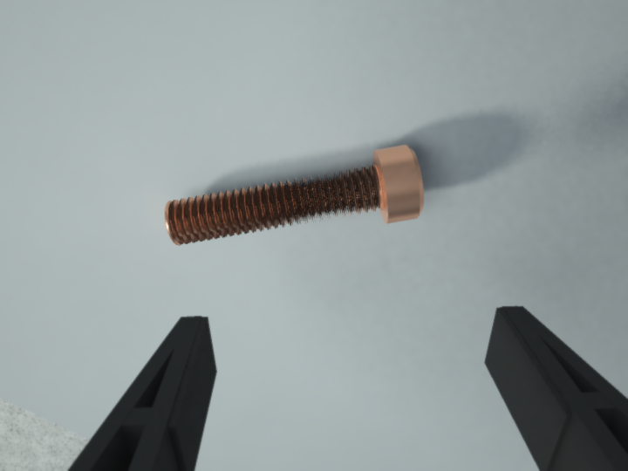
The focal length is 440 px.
Operator: Camera-to-bolt at 286,203 range? (Unit: inches)
Robot: 5.6 inches
Operator: If you stretched a string from the bolt at 286,203 straight to the surface at 494,72, how long would it be? (Unit: inches)
Robot: 3.2 inches
Operator: I'm trying to tell which is farther from the camera, the surface at 325,331 or the surface at 494,72.
Robot: The surface at 325,331
Operator: what's the real distance the surface at 509,271 to the surface at 540,141
(Unit: inches)
Robot: 2.1 inches
Operator: Ranking the surface at 277,101 and the surface at 299,317 by distance from the camera, which comes out farther?
Robot: The surface at 299,317
Operator: Depth ordering question: the surface at 540,141 in front of the surface at 453,365 relative to the camera? True or false?
Robot: True
Operator: Does the surface at 509,271 lie beyond 20 inches of the camera? True or false?
Robot: False
